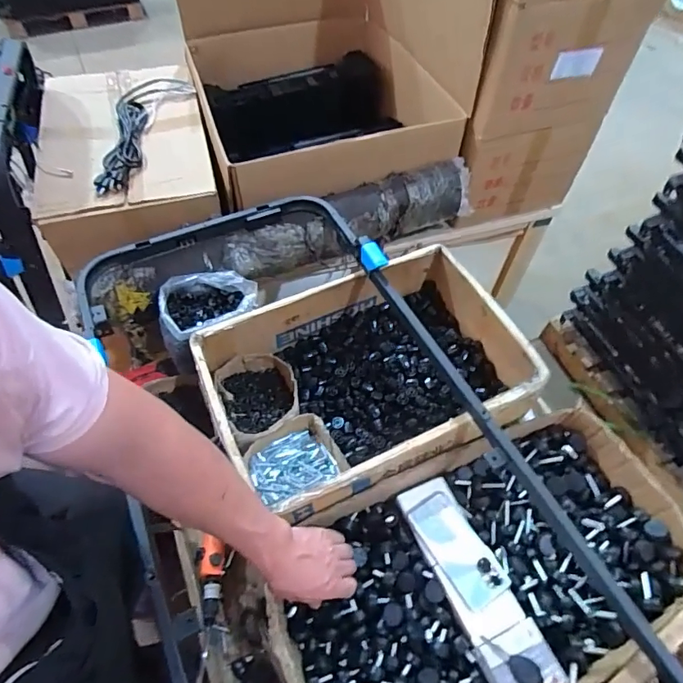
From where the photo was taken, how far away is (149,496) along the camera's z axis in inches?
18.81

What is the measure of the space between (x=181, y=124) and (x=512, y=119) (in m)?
0.733

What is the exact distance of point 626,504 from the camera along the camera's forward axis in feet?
2.468

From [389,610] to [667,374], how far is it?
1.464m

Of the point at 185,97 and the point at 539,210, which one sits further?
the point at 539,210

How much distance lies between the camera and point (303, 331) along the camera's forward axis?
93.6cm

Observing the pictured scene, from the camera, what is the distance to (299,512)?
0.659m

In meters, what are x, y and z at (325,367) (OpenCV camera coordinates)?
(-0.031, 0.049, 0.899)

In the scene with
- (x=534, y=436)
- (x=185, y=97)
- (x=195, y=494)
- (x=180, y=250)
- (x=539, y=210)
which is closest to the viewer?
(x=195, y=494)

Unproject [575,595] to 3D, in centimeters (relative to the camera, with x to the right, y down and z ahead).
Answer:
(33.9, 36.8, 68.2)

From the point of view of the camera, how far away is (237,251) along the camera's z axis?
0.915m

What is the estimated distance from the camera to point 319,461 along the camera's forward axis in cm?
82.0

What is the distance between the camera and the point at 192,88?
1112 millimetres

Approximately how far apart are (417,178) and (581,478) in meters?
0.681

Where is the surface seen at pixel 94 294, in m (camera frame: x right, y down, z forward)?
(-0.450, -0.086, 0.859)

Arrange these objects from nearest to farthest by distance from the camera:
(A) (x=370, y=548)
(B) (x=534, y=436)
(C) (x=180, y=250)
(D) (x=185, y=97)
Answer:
(A) (x=370, y=548) → (B) (x=534, y=436) → (C) (x=180, y=250) → (D) (x=185, y=97)

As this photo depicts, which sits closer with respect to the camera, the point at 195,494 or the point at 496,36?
the point at 195,494

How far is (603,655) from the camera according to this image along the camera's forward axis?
62.3 cm

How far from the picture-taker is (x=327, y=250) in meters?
0.969

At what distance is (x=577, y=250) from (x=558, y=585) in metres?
1.845

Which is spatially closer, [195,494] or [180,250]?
[195,494]

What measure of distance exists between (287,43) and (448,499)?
1.248 m

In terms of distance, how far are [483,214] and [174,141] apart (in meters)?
0.769
